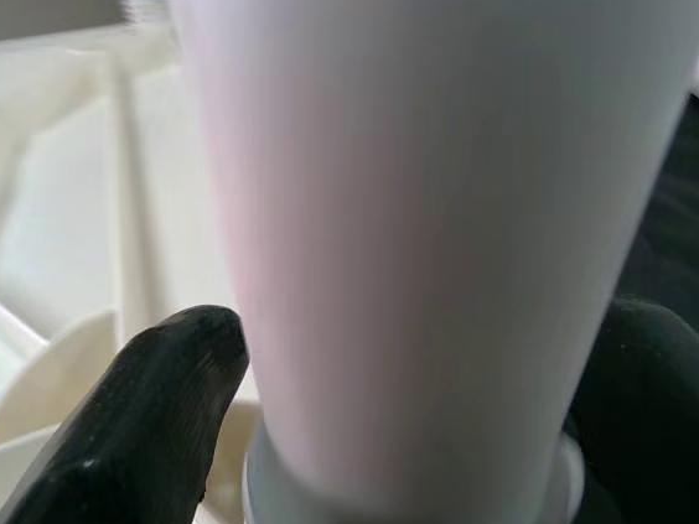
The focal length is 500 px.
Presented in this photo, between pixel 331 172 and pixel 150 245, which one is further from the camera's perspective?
pixel 150 245

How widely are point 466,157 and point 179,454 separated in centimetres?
5.1

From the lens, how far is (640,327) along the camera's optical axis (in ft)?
0.226

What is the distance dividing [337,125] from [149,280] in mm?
190

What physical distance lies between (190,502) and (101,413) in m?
0.019

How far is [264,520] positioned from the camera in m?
0.071

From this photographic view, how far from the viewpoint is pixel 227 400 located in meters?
0.082

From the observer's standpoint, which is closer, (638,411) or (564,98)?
(564,98)

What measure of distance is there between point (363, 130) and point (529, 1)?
1.7cm

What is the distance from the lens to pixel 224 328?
3.33 inches

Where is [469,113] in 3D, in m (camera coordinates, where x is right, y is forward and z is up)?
(0.010, 0.043, 0.013)

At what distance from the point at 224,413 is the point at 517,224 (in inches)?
2.24

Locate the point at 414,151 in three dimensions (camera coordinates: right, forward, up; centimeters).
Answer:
(0.6, 4.5, 1.0)

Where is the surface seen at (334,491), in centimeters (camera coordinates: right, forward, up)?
(-0.2, 6.1, -2.8)

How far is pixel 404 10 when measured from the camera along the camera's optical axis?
41mm

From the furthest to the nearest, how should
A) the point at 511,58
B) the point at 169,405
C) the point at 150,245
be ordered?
the point at 150,245 > the point at 169,405 > the point at 511,58

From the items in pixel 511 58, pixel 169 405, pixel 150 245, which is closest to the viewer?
pixel 511 58

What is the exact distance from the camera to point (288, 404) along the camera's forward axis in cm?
6.2

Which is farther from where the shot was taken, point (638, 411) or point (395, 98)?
point (638, 411)

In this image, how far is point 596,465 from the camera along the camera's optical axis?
0.074 m

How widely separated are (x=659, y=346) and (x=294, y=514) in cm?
5.4

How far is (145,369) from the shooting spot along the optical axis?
0.218 feet

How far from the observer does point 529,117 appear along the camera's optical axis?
44 mm
